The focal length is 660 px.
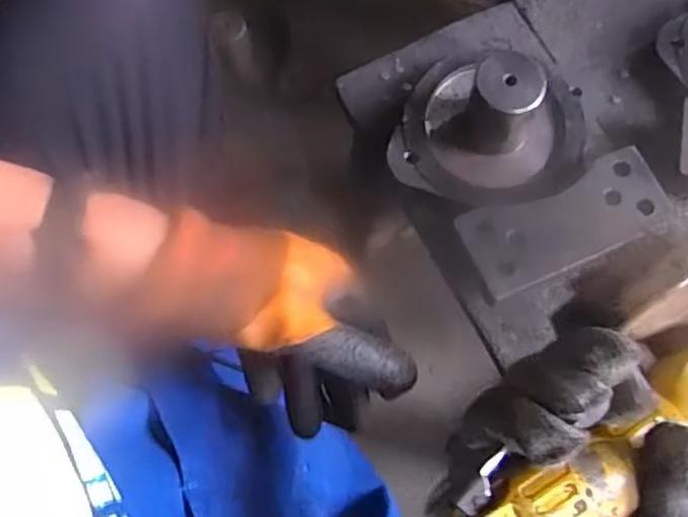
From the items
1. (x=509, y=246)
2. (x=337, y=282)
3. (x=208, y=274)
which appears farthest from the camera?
(x=509, y=246)

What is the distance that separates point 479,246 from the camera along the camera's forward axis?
1.489ft

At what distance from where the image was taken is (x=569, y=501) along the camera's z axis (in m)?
0.255

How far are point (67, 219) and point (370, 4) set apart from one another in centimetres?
63.8

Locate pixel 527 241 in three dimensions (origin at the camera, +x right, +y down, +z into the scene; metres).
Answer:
(0.126, -0.012, 0.450)

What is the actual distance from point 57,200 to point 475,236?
26.6 centimetres

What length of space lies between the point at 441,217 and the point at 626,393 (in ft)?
0.826

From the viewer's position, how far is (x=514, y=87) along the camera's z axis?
0.449m

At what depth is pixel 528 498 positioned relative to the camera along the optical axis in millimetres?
256

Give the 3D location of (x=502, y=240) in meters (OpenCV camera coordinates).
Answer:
(0.109, -0.012, 0.453)

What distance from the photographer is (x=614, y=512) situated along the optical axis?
25.8cm

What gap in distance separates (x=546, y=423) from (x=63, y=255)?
215mm

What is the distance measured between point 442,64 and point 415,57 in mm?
37

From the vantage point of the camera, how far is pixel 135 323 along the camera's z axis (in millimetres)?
303

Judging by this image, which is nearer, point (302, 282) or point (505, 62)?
point (302, 282)

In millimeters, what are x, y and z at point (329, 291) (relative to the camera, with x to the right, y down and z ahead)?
(-7, 16, 329)

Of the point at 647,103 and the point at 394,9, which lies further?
the point at 394,9

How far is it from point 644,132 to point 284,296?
37.2 centimetres

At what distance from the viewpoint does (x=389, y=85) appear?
21.57 inches

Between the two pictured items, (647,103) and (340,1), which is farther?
(340,1)

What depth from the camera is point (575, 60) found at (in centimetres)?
55.2

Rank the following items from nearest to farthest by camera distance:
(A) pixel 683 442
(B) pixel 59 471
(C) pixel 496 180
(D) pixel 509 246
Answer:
(B) pixel 59 471 < (A) pixel 683 442 < (D) pixel 509 246 < (C) pixel 496 180

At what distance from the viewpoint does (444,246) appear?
1.622ft
